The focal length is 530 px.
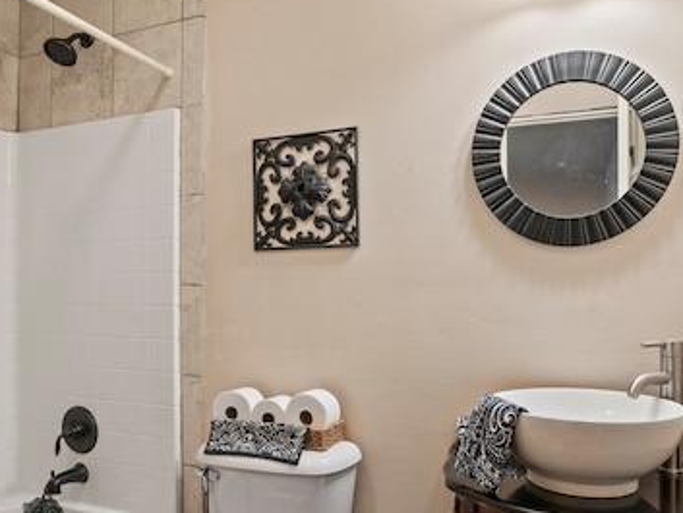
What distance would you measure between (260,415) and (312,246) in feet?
1.81

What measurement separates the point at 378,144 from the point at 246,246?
554 millimetres

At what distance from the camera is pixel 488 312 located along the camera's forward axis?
1517 millimetres

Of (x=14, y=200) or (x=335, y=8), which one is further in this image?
(x=14, y=200)

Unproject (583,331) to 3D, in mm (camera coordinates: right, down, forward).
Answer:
(650, 207, 1420)

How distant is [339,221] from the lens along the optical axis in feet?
5.55

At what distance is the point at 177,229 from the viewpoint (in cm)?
190

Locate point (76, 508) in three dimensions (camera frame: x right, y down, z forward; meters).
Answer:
(-0.96, 0.92, 1.89)

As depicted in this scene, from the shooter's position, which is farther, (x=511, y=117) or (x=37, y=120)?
(x=37, y=120)

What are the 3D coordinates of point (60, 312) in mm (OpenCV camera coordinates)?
(-1071, 220, 2038)

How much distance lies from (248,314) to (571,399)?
1.03 metres

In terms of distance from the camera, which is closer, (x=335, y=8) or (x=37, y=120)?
(x=335, y=8)

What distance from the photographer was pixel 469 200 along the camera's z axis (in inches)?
61.6

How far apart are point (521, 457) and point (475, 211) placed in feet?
2.32

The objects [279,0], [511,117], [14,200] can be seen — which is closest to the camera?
[511,117]

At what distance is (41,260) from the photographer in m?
2.09

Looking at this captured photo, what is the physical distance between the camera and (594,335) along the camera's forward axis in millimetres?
1408

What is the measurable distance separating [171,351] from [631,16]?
1.71 metres

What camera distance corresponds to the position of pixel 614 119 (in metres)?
1.43

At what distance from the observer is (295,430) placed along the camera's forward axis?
60.2 inches

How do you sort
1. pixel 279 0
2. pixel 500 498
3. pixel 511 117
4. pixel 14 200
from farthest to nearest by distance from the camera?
pixel 14 200
pixel 279 0
pixel 511 117
pixel 500 498

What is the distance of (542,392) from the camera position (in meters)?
1.36

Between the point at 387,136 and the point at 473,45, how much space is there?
0.35 meters
